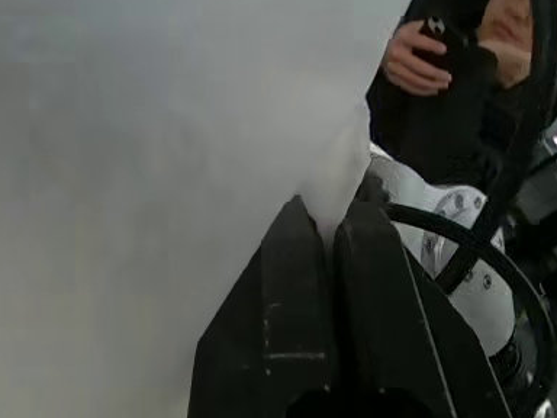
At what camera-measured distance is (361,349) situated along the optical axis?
6.1cm

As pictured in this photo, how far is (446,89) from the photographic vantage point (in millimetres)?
841

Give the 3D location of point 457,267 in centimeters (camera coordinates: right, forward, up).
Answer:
(4.0, 12.9, -1.3)

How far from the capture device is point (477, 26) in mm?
943

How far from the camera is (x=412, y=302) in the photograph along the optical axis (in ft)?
0.218

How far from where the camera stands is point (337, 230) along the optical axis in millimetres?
77

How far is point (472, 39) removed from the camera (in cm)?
93.3

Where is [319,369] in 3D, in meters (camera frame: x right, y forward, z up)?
(0.004, 0.058, -0.016)

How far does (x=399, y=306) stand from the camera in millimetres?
65

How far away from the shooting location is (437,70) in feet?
2.706

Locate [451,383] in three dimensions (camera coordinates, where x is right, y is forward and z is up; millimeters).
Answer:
(17, 59, -18)

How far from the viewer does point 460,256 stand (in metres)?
0.120
